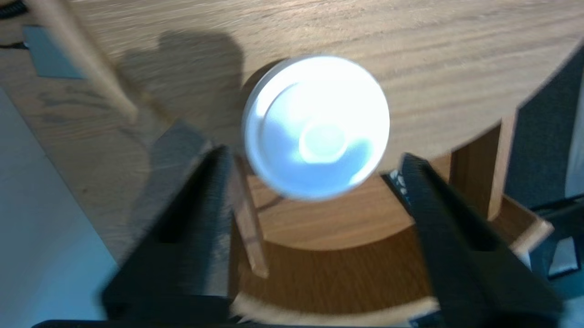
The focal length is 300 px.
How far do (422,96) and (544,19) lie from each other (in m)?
0.098

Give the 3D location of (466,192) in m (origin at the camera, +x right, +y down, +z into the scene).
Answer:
(0.206, 0.028, 0.349)

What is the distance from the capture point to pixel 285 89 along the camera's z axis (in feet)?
0.454

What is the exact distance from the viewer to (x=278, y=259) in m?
0.348

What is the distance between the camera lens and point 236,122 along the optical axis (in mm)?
200

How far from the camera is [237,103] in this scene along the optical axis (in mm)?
196

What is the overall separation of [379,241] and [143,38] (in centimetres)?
34.3

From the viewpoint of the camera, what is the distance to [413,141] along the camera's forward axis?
224 millimetres

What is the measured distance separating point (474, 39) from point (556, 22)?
6.1 cm

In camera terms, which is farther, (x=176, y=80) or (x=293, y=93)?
(x=176, y=80)

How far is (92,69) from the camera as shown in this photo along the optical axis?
17.6cm

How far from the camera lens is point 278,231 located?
36.7 cm

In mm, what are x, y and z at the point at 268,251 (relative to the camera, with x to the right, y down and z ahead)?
(-29, 99, 351)

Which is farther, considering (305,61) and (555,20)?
(555,20)

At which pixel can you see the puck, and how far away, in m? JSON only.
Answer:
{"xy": [315, 127], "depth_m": 0.145}

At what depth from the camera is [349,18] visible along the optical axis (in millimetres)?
184

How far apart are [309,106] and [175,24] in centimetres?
10.0

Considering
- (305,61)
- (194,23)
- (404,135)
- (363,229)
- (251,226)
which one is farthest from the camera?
(363,229)
